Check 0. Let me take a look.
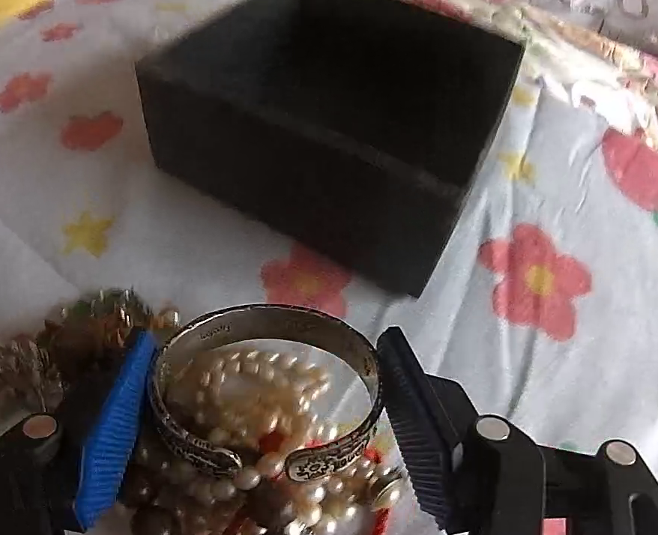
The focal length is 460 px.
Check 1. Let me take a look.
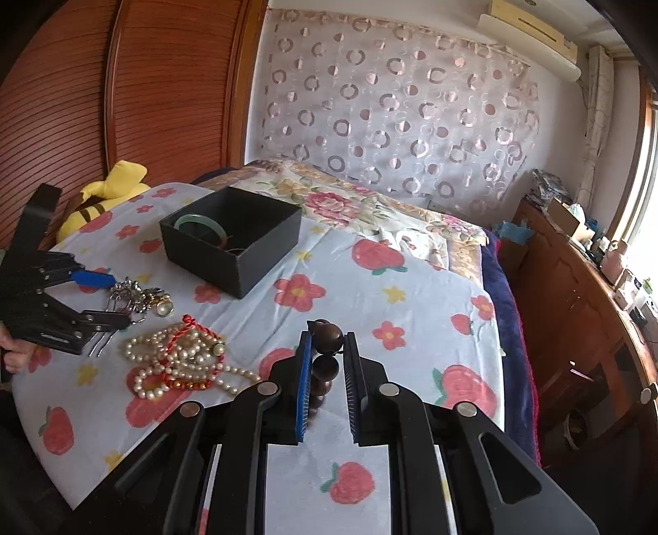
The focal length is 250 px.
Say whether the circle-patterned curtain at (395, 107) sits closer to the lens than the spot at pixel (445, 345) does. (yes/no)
no

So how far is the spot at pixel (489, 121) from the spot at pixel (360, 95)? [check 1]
1.019 metres

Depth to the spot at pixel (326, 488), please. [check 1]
0.129 metres

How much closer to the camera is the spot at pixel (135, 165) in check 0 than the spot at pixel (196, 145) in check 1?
0.805 metres

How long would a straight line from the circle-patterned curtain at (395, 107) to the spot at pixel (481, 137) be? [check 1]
0.697 metres

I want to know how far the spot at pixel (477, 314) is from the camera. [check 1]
0.294 metres

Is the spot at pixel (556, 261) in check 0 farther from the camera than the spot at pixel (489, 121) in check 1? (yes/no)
no

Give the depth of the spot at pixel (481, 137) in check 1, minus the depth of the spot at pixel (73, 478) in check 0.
1.370 metres

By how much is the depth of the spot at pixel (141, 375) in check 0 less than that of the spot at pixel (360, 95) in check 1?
1.486 metres

